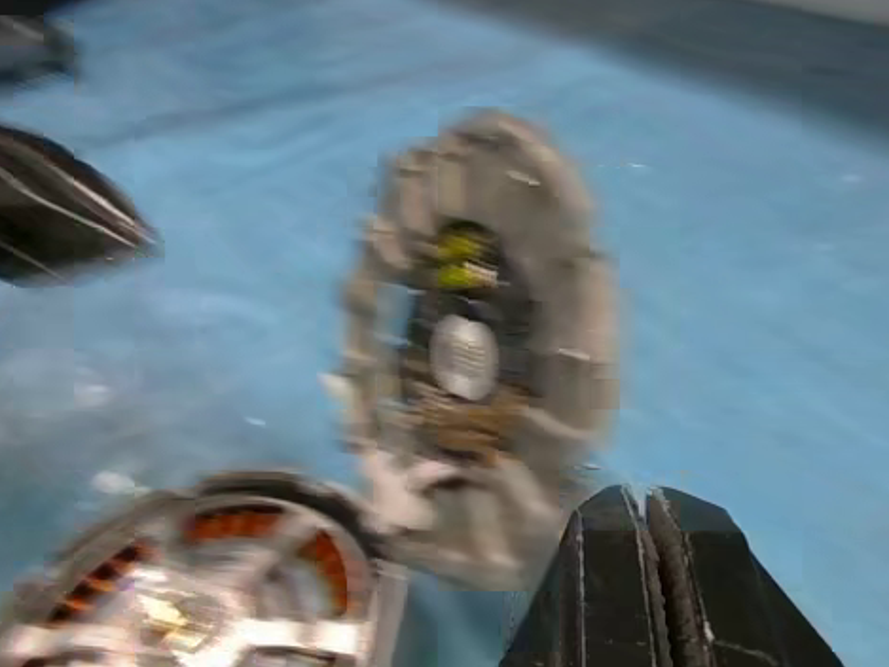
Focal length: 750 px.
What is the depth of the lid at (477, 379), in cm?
14.1
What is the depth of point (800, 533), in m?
0.199
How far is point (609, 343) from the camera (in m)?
0.118
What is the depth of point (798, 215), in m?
0.317
